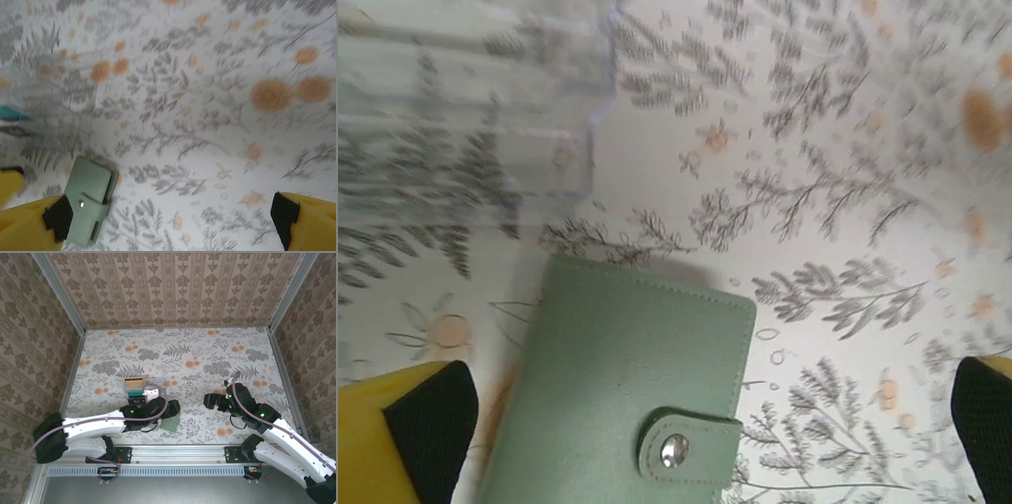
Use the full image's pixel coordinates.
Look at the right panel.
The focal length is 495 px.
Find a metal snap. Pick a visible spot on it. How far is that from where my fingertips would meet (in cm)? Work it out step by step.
Where the fingertips would meet: pixel (713, 381), depth ~ 9.4 cm
Metal snap: pixel (671, 450), depth ~ 15.5 cm
Forward = object depth - fingertip depth = 15.5 - 9.4 = 6.1 cm
Right of the fingertips ~ -1.2 cm
Down from the fingertips ~ 4.4 cm
Total distance = sqrt(forward**2 + right**2 + down**2) = sqrt(6.1**2 + (-1.2)**2 + 4.4**2) = 7.6 cm
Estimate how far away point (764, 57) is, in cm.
22.4
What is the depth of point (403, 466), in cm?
7.4
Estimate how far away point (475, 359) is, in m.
0.15
